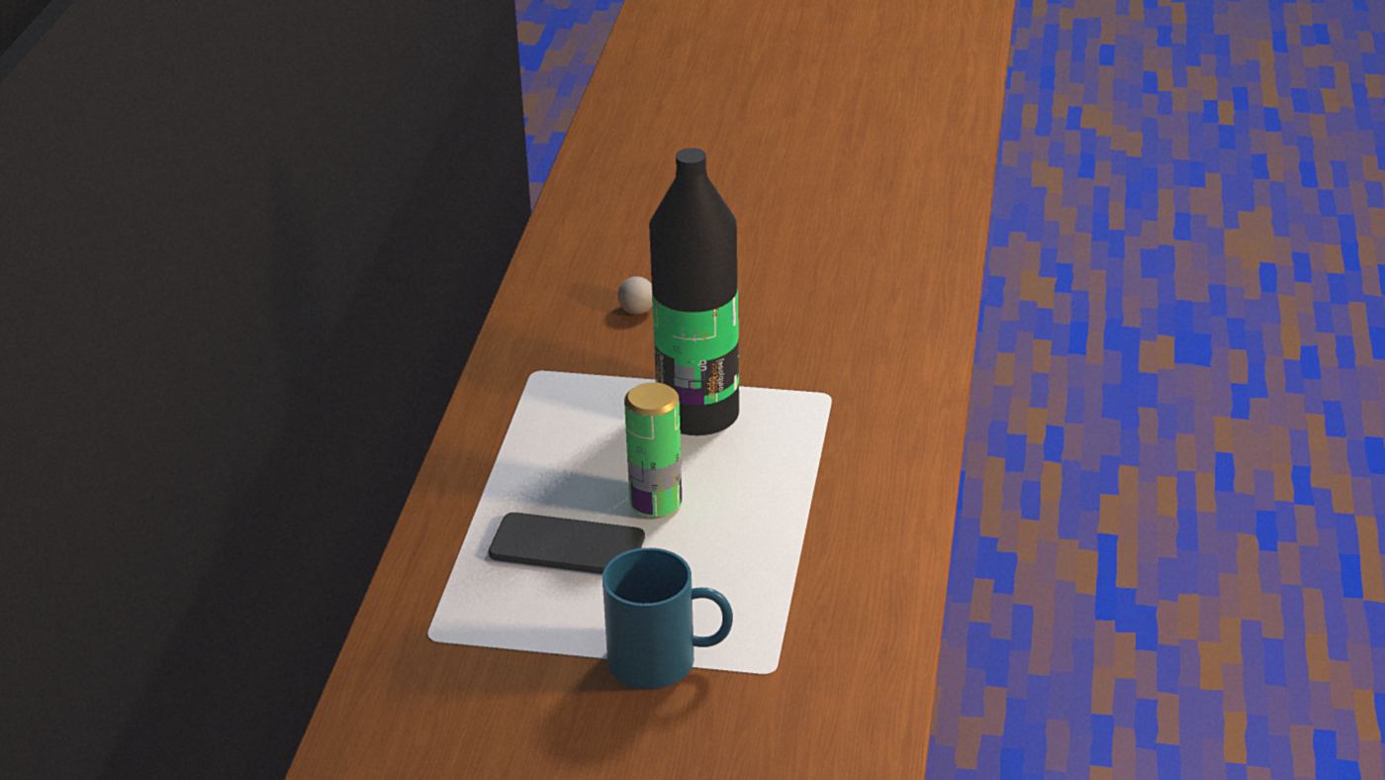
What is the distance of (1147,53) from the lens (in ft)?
15.298

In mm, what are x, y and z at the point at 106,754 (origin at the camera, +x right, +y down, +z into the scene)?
(-557, 346, 2117)

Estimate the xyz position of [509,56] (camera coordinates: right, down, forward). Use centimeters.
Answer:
(-28.4, -51.7, 346.5)

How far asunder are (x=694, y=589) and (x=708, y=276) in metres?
0.366

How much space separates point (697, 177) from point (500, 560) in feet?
1.384

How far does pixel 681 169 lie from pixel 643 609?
0.465m

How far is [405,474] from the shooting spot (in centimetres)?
306.2

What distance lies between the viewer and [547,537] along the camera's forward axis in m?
2.191

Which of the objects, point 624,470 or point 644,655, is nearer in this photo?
point 644,655

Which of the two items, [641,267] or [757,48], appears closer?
[641,267]

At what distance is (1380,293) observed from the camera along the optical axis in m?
3.907

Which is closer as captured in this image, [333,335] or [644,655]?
[644,655]

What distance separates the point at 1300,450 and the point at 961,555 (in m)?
0.613

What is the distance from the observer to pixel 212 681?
2.383 m

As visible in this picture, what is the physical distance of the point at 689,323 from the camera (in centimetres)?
225.3

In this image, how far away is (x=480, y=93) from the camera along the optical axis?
330.3 centimetres

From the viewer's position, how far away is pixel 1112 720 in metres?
3.064
